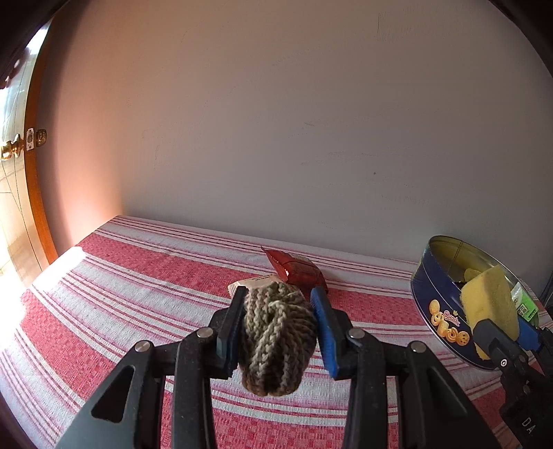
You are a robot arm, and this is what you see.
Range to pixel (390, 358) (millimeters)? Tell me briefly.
Maybe 66 mm.
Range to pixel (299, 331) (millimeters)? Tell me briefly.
Maybe 88 mm.
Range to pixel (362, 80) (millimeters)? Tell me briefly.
Maybe 215 mm.
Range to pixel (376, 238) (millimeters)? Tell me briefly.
Maybe 327 mm.
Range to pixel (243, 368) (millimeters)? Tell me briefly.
Maybe 80 mm.
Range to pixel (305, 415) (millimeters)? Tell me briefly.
Maybe 115 mm.
